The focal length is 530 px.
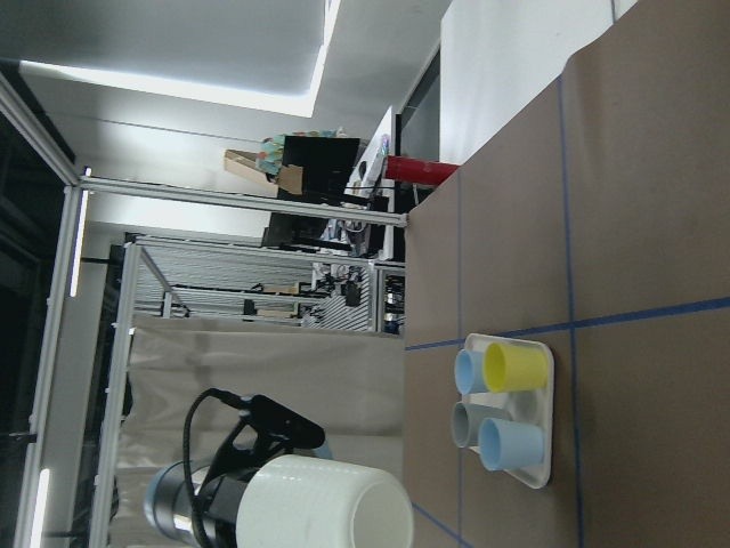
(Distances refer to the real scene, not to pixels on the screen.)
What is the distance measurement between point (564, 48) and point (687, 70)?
49.9 centimetres

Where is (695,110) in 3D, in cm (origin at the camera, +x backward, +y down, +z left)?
(-57.2, -17.6, -35.8)

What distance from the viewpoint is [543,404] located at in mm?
794

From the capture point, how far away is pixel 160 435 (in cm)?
184.6

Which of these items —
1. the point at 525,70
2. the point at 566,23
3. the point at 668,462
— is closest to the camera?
the point at 668,462

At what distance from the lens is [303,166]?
2329mm

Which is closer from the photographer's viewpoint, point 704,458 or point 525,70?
point 704,458

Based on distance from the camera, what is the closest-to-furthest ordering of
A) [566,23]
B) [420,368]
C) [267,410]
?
1. [267,410]
2. [566,23]
3. [420,368]

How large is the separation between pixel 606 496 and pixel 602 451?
2.08 inches

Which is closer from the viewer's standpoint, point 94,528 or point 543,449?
point 543,449

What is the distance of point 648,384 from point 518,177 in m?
0.46

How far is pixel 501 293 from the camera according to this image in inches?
38.35

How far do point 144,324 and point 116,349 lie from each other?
0.405 feet

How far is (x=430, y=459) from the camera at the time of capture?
124.6 cm

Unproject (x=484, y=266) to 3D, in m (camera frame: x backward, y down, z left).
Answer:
(-1.054, -0.012, -0.235)

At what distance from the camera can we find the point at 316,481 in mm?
319

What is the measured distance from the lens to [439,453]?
1.19 metres

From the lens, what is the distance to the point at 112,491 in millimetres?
1763

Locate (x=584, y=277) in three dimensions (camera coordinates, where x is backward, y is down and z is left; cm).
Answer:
(-73.6, 0.8, -30.4)

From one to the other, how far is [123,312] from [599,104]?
1.71 meters

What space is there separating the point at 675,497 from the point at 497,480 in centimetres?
40.5

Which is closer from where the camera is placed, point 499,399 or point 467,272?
point 499,399

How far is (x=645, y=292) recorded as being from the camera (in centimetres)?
62.2
